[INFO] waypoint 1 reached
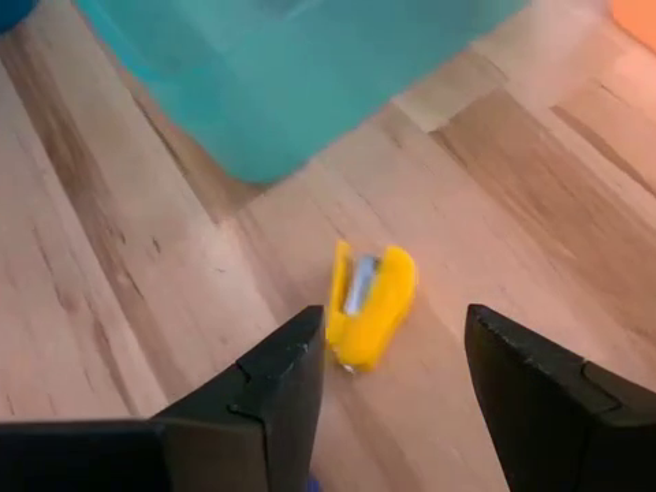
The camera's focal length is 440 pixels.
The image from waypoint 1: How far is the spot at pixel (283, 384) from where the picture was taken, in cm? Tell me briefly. Roughly 7 cm.
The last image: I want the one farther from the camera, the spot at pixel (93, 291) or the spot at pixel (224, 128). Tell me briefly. It's the spot at pixel (93, 291).
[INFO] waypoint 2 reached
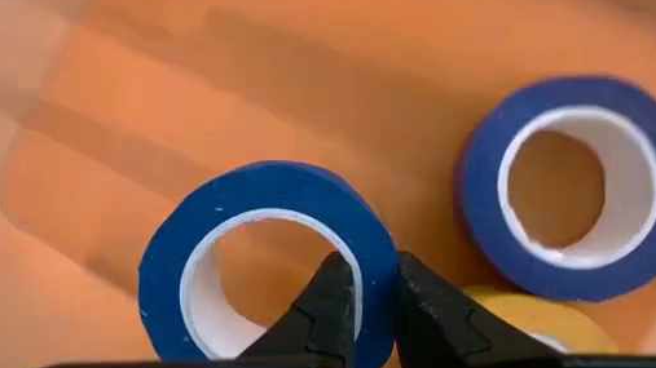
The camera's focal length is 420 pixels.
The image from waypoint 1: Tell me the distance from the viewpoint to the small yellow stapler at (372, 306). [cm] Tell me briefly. Its depth is about 14 cm.
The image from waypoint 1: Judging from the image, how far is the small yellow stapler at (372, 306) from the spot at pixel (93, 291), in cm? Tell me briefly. It comes to 11 cm.
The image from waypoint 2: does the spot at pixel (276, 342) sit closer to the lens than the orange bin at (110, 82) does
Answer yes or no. yes
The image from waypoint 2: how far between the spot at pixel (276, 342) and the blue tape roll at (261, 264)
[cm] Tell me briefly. approx 9 cm
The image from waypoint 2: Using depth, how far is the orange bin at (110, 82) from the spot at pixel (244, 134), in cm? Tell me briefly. That's roughly 6 cm.
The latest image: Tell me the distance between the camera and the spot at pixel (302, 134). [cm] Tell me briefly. 15 cm or so.
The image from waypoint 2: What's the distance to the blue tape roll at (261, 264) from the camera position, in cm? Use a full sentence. The camera is 15 cm from the blue tape roll at (261, 264).
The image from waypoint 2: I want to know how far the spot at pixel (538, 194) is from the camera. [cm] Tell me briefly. Estimated at 14 cm.
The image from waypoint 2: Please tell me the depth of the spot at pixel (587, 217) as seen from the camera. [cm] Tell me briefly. The camera is 13 cm from the spot at pixel (587, 217).
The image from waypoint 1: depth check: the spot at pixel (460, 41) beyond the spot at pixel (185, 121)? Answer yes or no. yes
